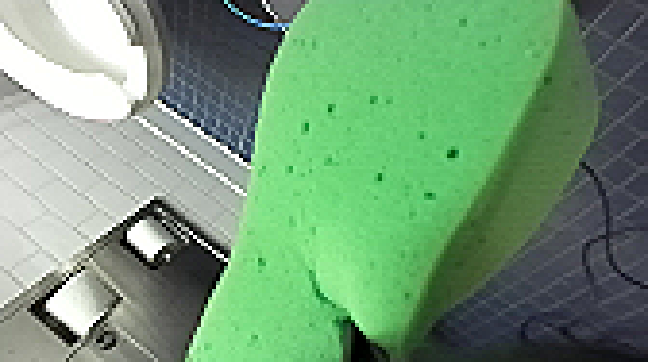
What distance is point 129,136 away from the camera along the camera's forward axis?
43.18 inches

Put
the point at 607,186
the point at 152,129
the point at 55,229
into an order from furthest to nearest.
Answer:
the point at 152,129 → the point at 55,229 → the point at 607,186

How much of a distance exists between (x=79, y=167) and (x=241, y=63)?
56.5cm

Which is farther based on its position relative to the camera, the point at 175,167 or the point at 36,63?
the point at 175,167

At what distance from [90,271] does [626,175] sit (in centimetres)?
115.1

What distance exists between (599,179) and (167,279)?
966 mm

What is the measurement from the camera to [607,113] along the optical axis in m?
0.589

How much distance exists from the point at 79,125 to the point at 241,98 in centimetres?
54.7

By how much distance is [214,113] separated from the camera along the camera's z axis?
1.091 meters

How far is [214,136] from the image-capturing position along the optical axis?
3.777 feet

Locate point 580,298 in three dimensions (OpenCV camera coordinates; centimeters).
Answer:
(59.9, 25.9, 75.3)

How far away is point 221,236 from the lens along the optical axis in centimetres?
95.7

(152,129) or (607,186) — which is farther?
(152,129)

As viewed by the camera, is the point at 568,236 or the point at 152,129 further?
the point at 152,129

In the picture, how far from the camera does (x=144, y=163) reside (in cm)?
104.9

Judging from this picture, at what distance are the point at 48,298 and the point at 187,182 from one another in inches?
17.33

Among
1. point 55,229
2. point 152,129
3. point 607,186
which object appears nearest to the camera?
point 607,186

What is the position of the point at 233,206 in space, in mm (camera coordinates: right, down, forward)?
(-250, 68, 1033)

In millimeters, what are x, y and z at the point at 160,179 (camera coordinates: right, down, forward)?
(-473, -15, 1028)

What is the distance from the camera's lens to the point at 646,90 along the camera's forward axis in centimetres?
55.3

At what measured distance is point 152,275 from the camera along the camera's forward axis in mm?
835

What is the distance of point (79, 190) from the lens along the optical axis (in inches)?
36.85

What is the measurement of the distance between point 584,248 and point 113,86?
98.2 centimetres
